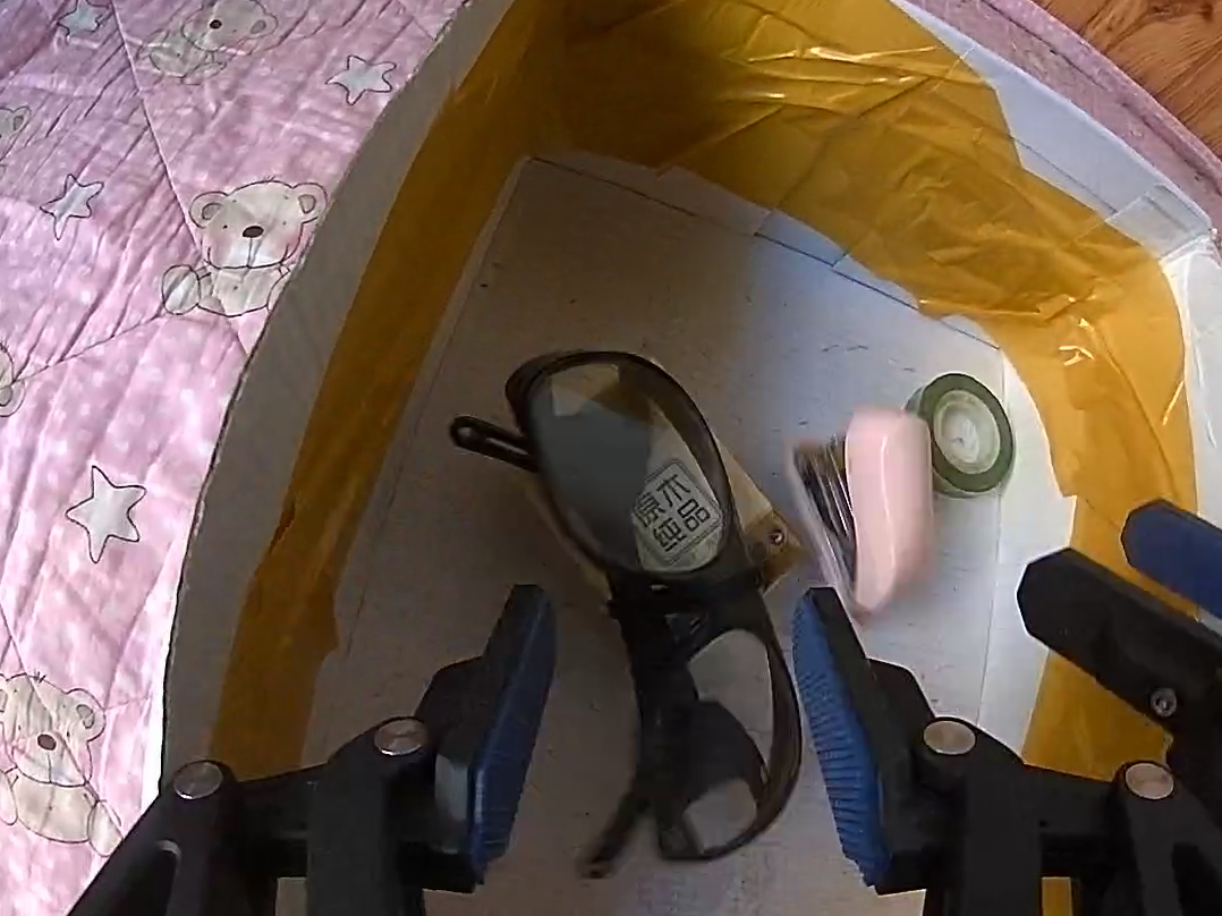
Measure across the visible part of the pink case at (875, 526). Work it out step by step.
Actual size ≈ 5.5 cm
Edges: (853, 415), (890, 600)
Size in pixels = sqrt((890 - 853)^2 + (600 - 415)^2) = 189 px
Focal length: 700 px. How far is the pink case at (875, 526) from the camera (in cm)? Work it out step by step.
Depth = focal length * actual size / size in pixels = 700 * 5.5 / 189 = 20.4 cm
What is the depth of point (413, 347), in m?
0.167
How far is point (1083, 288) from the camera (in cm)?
22.9
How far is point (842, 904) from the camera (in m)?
0.191
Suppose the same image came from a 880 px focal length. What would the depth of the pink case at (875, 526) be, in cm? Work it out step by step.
Depth = focal length * actual size / size in pixels = 880 * 5.5 / 189 = 25.6 cm
